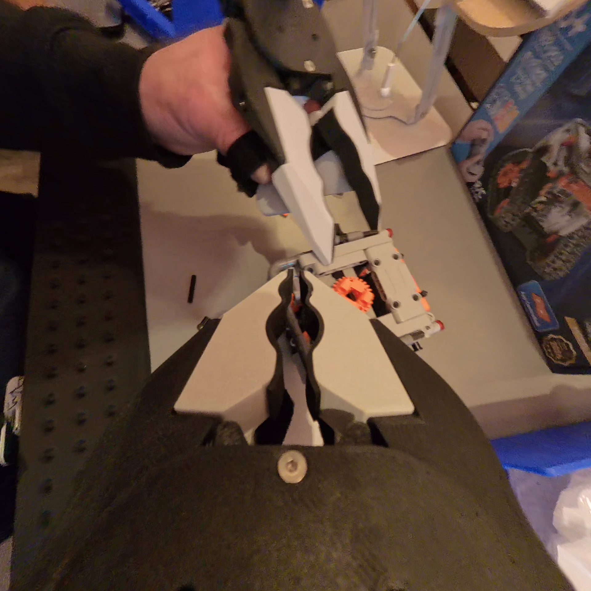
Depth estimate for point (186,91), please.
About 6.1 inches

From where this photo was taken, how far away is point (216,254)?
About 11.2 inches

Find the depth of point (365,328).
About 3.5 inches

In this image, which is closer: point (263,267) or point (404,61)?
Point (263,267)

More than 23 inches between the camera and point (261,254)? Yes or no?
No

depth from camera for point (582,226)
About 8.6 inches

